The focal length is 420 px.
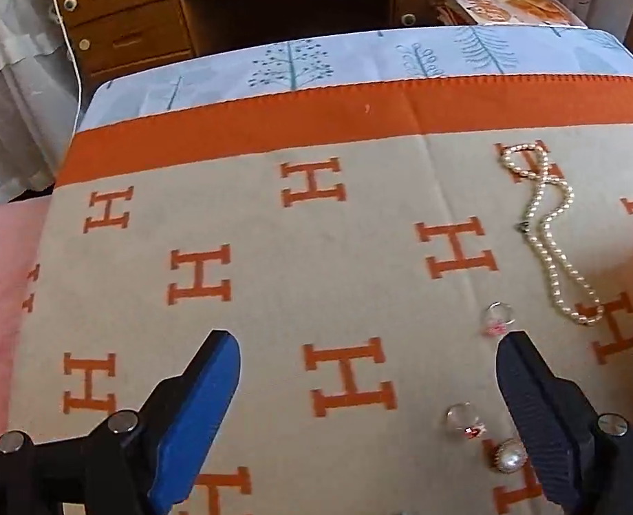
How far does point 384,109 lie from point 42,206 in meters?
0.515

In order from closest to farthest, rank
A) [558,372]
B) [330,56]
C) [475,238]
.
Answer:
[558,372]
[475,238]
[330,56]

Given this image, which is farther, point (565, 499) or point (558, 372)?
point (558, 372)

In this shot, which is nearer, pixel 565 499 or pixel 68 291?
pixel 565 499

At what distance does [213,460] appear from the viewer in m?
0.217

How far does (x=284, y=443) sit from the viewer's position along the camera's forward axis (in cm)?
21.9

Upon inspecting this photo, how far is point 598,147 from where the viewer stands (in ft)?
0.982

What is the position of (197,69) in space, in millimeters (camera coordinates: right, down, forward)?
(-136, -204, 422)

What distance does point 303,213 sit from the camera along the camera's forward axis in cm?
29.8

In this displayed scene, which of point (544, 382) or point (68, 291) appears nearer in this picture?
point (544, 382)

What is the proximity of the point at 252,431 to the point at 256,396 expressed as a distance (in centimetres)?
2.1

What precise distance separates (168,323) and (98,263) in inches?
3.44

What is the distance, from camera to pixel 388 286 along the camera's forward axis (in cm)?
26.0

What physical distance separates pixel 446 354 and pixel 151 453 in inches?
7.62

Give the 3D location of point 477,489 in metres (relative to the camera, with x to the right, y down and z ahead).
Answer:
(0.082, 0.126, 0.191)

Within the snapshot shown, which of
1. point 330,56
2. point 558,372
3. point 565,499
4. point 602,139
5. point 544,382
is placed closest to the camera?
point 565,499

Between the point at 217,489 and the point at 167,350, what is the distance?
93 mm

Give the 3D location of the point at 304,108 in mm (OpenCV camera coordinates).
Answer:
(-12, -131, 358)

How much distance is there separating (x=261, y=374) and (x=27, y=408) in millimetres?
184

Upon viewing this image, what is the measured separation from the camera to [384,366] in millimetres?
234

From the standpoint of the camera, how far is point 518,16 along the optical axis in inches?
23.68

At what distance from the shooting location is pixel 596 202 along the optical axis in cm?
27.1

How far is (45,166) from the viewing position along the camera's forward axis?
1117mm
